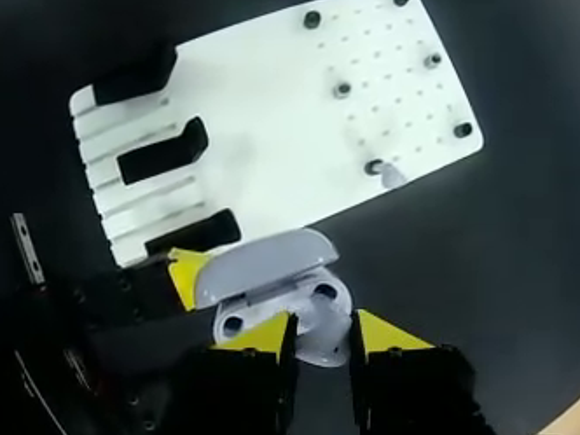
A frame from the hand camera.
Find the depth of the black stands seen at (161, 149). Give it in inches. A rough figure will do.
9 inches
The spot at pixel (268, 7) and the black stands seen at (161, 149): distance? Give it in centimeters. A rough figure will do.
14 centimeters
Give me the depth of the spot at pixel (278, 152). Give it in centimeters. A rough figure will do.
25 centimeters
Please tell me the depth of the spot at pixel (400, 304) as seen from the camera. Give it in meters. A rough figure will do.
0.27 meters
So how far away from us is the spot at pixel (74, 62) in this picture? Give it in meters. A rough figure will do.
0.25 meters
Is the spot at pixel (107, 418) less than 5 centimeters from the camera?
no
